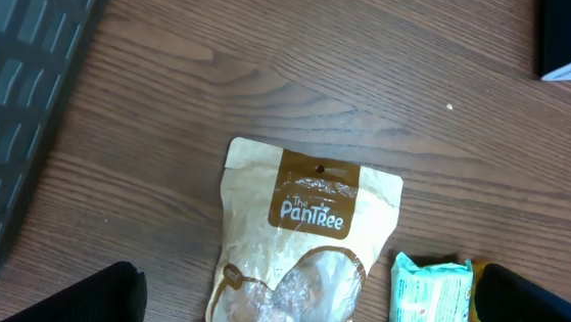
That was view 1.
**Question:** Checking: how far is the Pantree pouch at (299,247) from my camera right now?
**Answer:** Approx. 0.265 m

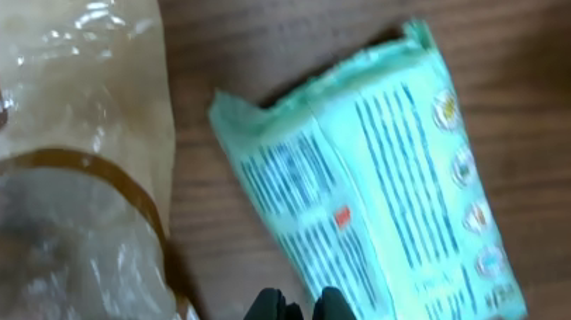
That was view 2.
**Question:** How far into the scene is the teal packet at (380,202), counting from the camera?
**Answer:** Approx. 0.144 m

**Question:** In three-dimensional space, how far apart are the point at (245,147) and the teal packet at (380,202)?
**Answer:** Approx. 0.046 m

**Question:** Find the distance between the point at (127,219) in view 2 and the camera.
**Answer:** Approx. 0.139 m

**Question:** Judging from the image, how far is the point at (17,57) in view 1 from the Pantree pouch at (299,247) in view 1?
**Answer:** Approx. 0.216 m

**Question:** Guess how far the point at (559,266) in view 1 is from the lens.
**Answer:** Approx. 0.324 m

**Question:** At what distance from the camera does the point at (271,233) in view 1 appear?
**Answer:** Approx. 0.263 m

